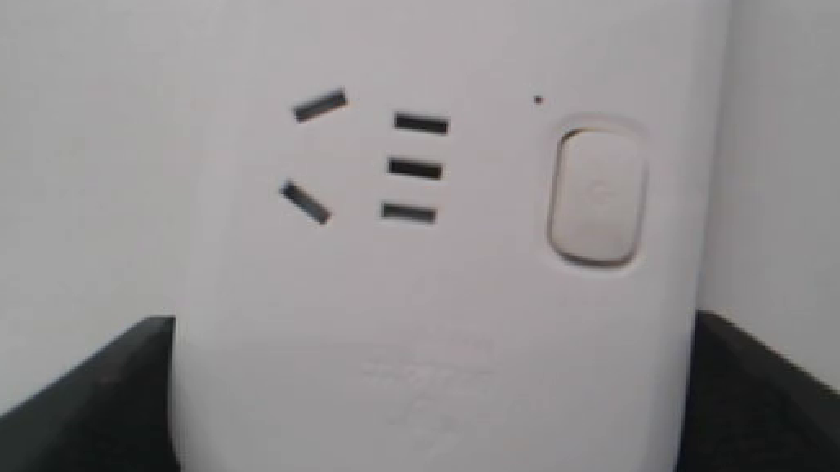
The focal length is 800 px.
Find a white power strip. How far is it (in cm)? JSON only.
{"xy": [458, 33], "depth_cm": 11.3}
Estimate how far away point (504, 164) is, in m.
0.11
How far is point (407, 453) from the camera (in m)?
0.11
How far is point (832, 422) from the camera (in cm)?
9.0
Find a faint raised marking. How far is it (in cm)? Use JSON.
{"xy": [428, 384], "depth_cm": 10.9}
